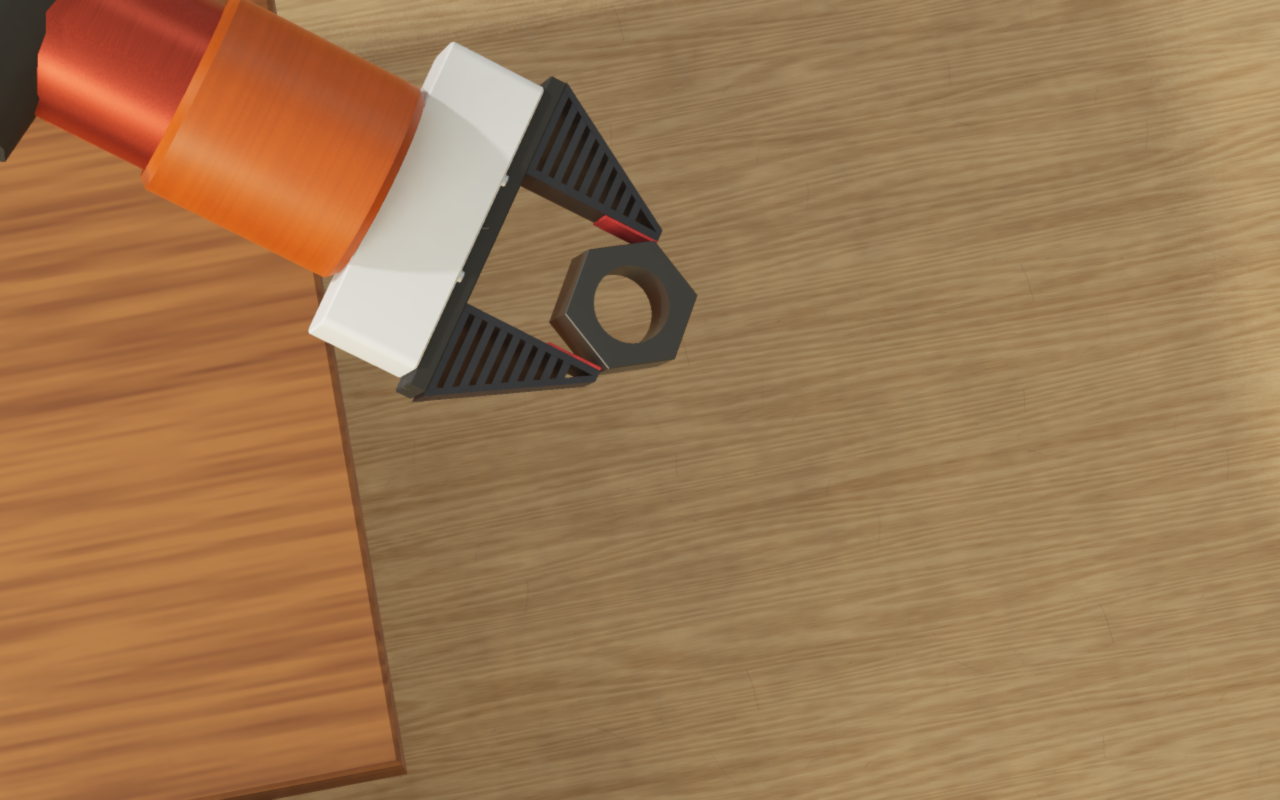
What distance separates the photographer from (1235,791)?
6.227 feet

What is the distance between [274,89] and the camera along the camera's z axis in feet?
3.082

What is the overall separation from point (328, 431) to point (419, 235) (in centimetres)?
30.6

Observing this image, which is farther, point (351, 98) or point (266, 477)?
point (266, 477)

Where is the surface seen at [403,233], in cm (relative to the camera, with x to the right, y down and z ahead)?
(-7.3, -5.2, 96.6)

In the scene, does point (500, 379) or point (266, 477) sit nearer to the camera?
point (500, 379)

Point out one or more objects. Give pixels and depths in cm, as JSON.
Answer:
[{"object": "nut", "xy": [660, 293], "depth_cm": 99.7}]

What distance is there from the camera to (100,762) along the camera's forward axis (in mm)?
1228

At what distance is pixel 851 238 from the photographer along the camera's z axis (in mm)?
1989

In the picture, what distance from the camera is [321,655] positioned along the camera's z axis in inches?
48.75

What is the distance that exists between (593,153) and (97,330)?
34.9cm

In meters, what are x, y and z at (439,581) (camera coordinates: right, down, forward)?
(-0.124, 0.113, 1.934)

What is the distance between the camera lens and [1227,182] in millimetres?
1998

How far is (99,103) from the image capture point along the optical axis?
0.939 m

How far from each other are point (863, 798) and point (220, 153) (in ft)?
3.423

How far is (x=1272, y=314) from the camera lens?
197.5 centimetres

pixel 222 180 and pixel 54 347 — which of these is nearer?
pixel 222 180

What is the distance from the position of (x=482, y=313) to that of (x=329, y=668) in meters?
0.303
